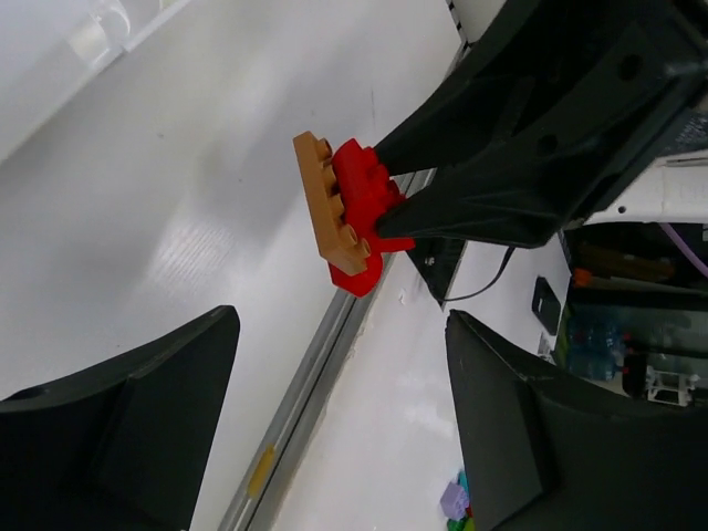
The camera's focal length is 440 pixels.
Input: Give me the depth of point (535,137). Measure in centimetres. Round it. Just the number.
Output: 16
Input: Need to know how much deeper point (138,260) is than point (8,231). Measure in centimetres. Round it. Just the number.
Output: 5
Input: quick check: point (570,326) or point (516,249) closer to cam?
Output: point (516,249)
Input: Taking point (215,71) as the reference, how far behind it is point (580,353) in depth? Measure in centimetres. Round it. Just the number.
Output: 377
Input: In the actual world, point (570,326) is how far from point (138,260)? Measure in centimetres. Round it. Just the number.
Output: 455
